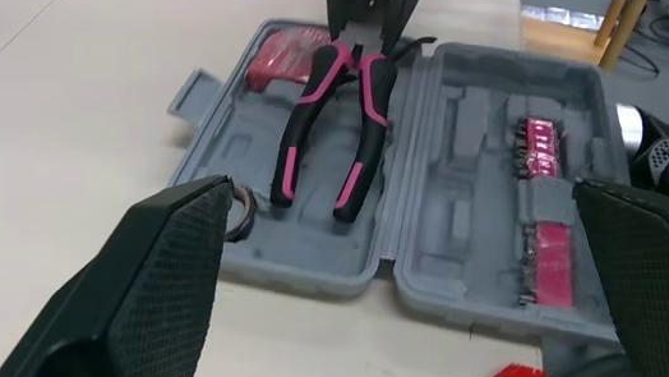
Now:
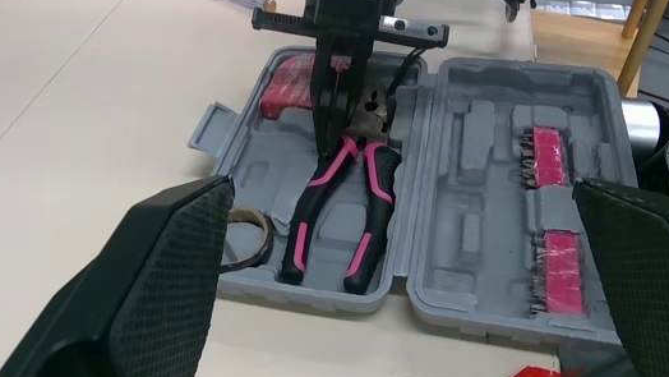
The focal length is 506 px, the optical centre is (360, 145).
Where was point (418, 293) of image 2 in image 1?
[405, 277]
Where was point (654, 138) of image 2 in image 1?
[636, 142]
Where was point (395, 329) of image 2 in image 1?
[378, 314]
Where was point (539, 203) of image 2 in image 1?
[531, 194]
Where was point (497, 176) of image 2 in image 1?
[489, 165]
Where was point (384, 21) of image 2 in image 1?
moved
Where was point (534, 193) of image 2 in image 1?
[526, 183]
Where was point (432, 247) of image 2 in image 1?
[420, 232]
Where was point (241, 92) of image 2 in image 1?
[222, 64]
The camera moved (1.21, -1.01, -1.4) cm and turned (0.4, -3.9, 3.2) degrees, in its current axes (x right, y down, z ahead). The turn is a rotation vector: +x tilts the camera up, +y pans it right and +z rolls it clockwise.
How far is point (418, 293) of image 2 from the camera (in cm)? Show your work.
Same point in image 1: (405, 277)
Lens distortion: small
Without the rotation = (405, 277) rotated by (-0.4, 3.9, -3.2) degrees = (448, 278)
Parallax in x = 448 - 418 = 30 px
Pixels from centre = 448 - 360 = 88 px
Depth = (focal length * move right - pixels from centre * move ahead) / parallax = (506 * 1.21 - 88 * (-1.4)) / 30 = (612.26 - (-123.2)) / 30 = 735.46 / 30 = 24.5 cm
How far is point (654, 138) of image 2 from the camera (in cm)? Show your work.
Same point in image 1: (636, 142)
Lens distortion: small
Without the rotation = (636, 142) rotated by (-0.4, 3.9, -3.2) degrees = (682, 128)
Parallax in x = 682 - 654 = 28 px
Pixels from centre = 682 - 360 = 322 px
Depth = (focal length * move right - pixels from centre * move ahead) / parallax = (506 * 1.21 - 322 * (-1.4)) / 28 = (612.26 - (-450.8)) / 28 = 1063.06 / 28 = 38.0 cm
